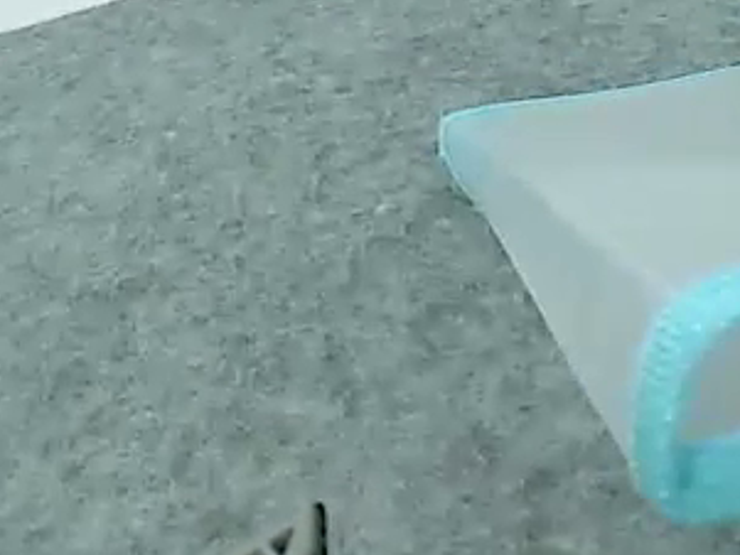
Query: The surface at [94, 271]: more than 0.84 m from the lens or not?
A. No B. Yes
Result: A.
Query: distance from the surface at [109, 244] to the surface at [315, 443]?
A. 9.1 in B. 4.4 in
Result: B.
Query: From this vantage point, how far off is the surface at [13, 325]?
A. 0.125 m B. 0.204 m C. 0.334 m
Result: C.
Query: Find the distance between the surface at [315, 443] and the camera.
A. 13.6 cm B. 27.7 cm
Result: B.
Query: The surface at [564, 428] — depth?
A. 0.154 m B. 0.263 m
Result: B.
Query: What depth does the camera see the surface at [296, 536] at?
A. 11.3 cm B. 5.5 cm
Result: A.
